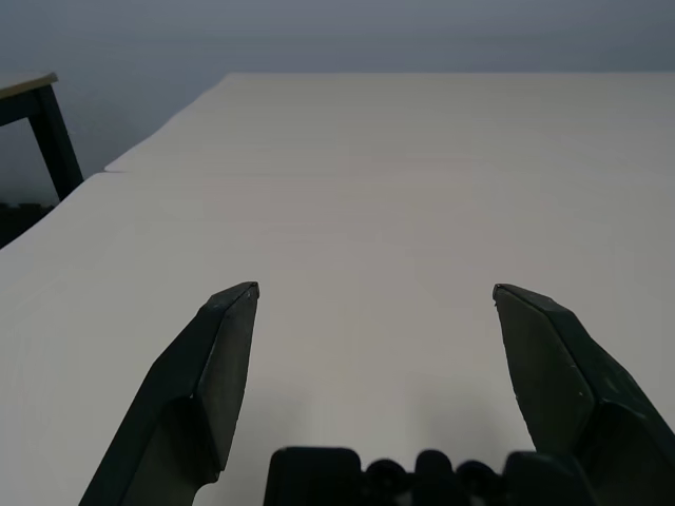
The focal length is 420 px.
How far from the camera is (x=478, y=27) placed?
84.0 cm

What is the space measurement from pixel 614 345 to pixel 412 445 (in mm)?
122

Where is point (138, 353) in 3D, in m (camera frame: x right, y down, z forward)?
(-0.106, 0.050, 0.220)

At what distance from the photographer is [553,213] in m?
0.336

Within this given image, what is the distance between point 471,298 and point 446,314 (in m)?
0.023

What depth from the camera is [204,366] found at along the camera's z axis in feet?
0.260

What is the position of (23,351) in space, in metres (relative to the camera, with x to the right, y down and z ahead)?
(-0.172, 0.050, 0.225)

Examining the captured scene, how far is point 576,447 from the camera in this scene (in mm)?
76

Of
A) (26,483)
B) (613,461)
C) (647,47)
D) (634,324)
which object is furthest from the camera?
(647,47)

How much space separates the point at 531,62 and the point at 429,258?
2.547 ft

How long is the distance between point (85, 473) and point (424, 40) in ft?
3.068

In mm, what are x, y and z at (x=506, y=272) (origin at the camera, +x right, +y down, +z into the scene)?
(107, 9, 268)

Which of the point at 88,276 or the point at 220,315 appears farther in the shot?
the point at 88,276

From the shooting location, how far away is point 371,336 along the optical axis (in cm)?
22.3

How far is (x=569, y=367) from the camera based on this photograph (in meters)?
0.081

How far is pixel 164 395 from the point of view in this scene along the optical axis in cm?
7.3

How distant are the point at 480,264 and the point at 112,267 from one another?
25.4cm

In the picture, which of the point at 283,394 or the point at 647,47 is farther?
the point at 647,47

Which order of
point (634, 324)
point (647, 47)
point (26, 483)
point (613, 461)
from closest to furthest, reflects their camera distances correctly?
1. point (613, 461)
2. point (26, 483)
3. point (634, 324)
4. point (647, 47)

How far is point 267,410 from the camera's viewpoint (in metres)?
0.186

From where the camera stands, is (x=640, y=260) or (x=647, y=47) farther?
(x=647, y=47)

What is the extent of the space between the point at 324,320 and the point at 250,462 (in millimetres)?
87

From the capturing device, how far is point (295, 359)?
21.1 centimetres
